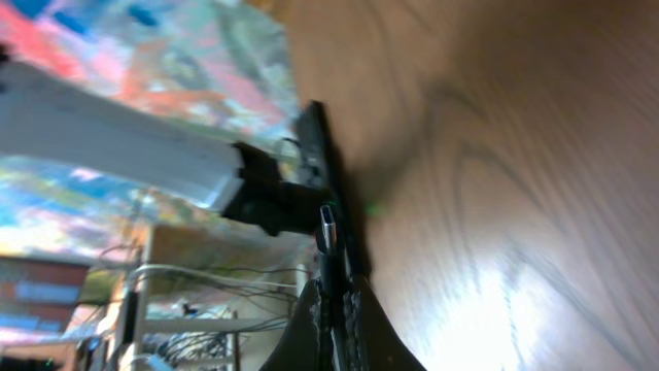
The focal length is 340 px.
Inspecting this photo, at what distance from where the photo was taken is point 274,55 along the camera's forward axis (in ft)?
2.959

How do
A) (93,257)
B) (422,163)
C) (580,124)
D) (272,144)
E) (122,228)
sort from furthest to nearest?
(93,257) > (122,228) > (272,144) > (422,163) > (580,124)

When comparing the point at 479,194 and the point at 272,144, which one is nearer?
the point at 479,194

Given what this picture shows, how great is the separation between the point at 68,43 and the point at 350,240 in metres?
0.836

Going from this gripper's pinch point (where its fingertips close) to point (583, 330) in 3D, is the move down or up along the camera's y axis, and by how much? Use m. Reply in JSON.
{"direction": "down", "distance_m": 0.065}

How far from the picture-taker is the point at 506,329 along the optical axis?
0.869 feet

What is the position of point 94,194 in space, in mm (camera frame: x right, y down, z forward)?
(-885, 40, 1263)

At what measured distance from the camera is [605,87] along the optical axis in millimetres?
247

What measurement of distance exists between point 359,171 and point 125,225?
1403 millimetres

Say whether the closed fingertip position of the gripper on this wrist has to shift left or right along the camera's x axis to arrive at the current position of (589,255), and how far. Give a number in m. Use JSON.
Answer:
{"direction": "right", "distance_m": 0.185}

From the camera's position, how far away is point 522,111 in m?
0.293

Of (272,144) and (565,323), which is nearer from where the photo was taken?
(565,323)

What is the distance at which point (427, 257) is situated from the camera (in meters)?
0.338

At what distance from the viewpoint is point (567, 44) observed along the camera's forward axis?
0.274 meters

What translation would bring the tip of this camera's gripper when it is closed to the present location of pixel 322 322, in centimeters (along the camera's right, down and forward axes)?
(-0.1, -0.5, -2.2)

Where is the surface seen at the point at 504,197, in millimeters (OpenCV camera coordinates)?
(155, 12, 290)

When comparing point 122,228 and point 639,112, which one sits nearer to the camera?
point 639,112

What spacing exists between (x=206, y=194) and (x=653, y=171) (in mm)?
353

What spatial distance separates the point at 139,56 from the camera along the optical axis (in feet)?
2.744

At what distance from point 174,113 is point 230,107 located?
0.167 meters

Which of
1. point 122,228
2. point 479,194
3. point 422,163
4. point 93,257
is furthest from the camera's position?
point 93,257

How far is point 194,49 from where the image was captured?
33.38 inches

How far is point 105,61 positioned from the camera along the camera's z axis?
32.74 inches

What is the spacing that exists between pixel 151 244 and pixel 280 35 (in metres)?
1.030

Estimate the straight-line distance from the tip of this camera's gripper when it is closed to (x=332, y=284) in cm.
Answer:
1.1

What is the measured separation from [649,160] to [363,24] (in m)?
0.410

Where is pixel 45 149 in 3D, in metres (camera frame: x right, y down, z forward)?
(-0.209, -0.025, 0.247)
